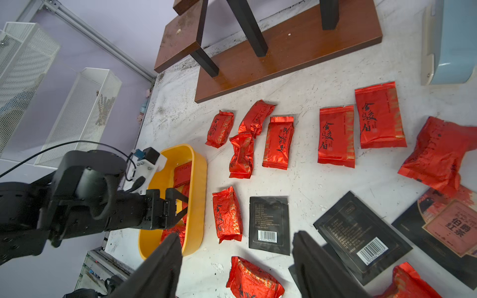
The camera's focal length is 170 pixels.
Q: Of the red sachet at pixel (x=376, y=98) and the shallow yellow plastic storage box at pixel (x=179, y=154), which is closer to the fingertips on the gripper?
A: the red sachet
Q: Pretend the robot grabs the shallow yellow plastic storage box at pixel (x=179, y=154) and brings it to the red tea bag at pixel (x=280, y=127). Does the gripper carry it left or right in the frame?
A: right
